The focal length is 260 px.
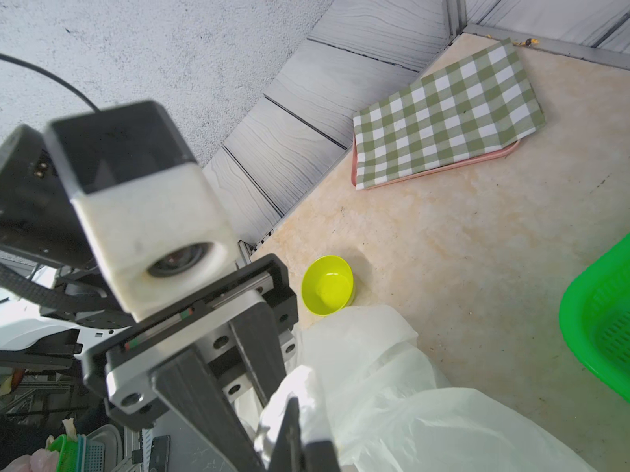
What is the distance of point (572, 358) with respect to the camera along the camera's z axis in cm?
32.9

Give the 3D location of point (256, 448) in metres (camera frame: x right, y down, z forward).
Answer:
(-0.023, 0.077, 0.098)

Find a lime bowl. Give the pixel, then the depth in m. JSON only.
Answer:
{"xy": [327, 285], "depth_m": 0.535}

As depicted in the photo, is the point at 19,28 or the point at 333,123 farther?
the point at 333,123

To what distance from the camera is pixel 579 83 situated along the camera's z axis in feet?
1.48

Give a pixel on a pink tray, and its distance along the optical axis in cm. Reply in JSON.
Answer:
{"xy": [512, 148], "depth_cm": 45.5}

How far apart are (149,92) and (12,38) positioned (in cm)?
16.2

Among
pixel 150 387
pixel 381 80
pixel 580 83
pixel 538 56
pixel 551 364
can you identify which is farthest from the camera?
pixel 381 80

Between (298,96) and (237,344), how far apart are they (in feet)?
1.86

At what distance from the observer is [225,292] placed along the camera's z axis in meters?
0.13

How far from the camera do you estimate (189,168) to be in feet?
0.22

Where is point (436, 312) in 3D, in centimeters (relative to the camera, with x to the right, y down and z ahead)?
(19.3, 11.5, 42.4)

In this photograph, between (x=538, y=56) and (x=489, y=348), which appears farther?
(x=538, y=56)

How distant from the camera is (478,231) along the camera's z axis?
1.446ft

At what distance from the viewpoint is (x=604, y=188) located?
38.2 cm

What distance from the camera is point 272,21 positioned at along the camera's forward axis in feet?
1.60

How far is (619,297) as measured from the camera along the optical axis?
1.046 feet

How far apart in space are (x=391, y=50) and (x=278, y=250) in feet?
1.62

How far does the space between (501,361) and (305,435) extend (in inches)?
15.84
